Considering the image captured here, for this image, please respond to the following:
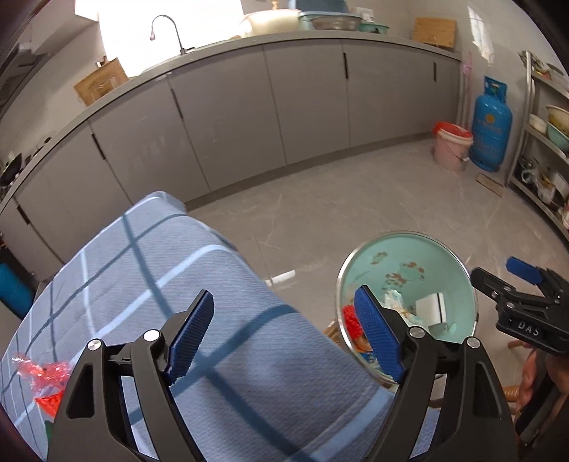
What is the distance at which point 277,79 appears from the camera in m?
0.82

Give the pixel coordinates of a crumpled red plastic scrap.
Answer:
(46,376)

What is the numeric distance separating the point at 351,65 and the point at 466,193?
0.94 metres

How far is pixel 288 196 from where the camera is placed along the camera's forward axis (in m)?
1.08

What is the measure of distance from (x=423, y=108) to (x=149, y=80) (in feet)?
5.41

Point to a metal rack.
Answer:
(548, 141)

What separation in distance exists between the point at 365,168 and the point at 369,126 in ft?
0.90

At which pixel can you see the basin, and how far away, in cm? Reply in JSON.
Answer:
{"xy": [444, 269], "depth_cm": 28.1}

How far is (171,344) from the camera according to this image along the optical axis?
0.07 m

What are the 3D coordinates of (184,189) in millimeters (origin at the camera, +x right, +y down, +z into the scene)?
(-501, -223, 1032)

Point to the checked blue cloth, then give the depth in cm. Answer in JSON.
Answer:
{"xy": [177, 284], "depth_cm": 19.7}

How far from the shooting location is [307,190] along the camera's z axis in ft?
3.60

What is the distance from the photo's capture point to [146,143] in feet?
2.63

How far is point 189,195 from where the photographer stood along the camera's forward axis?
1.06 meters

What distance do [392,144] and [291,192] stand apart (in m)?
0.83

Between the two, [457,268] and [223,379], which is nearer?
[223,379]

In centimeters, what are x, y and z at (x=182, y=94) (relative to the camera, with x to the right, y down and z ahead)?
(-42.1, -59.2, 72.7)

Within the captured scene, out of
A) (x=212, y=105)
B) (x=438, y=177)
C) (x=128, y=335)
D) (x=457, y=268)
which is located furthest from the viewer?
(x=438, y=177)

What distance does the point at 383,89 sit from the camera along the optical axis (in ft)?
3.20

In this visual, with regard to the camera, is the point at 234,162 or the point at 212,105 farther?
the point at 234,162

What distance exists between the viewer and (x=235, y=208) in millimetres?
1094
